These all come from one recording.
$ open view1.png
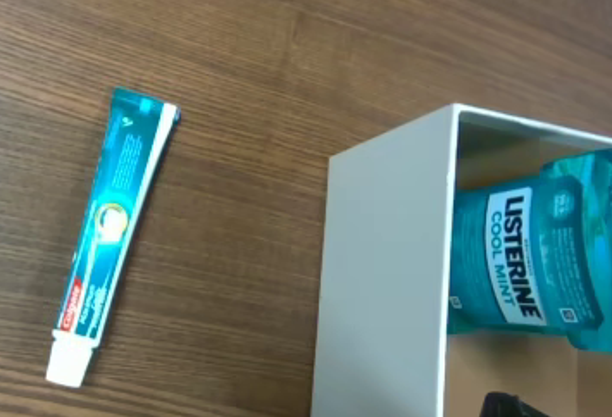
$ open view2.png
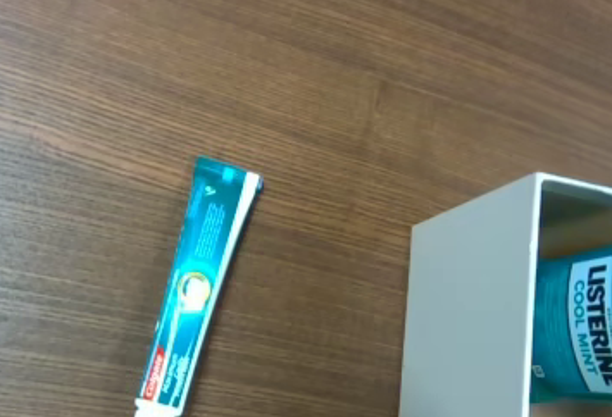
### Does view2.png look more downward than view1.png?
no

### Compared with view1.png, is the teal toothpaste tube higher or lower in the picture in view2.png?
lower

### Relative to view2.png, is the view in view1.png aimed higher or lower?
lower

